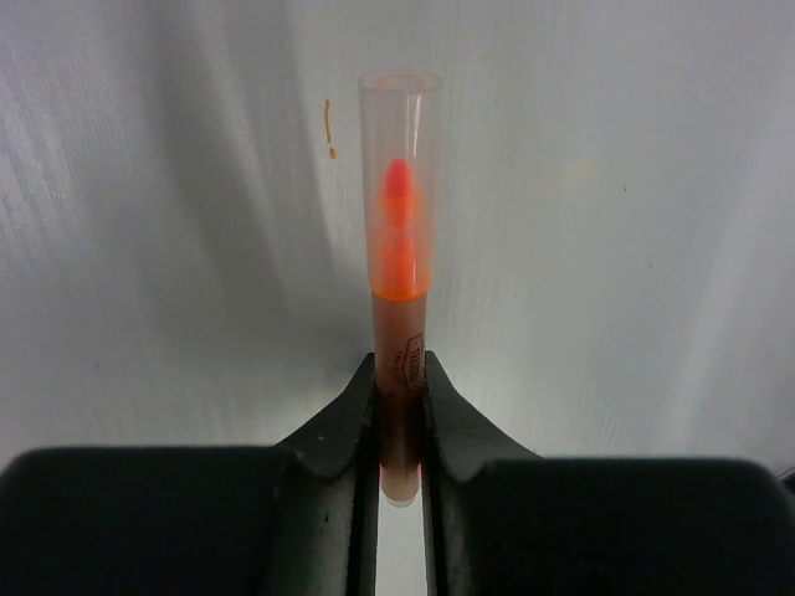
Question: The slim orange pen @ (393, 242) closer than 5 inches to the fingertips?
Answer: Yes.

